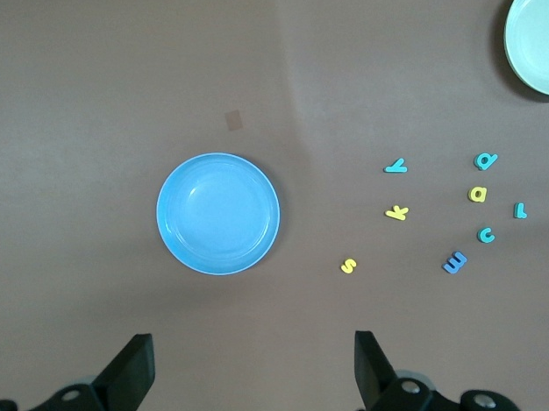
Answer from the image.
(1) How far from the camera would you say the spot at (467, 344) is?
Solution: 23.2 in
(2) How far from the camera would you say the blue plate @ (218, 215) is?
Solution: 22.2 in
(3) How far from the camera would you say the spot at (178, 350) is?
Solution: 23.5 in
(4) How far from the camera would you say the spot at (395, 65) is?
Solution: 21.2 in
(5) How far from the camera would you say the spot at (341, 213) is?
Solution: 22.3 in
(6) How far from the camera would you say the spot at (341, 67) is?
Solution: 21.2 in
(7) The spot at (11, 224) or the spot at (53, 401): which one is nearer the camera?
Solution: The spot at (53, 401)
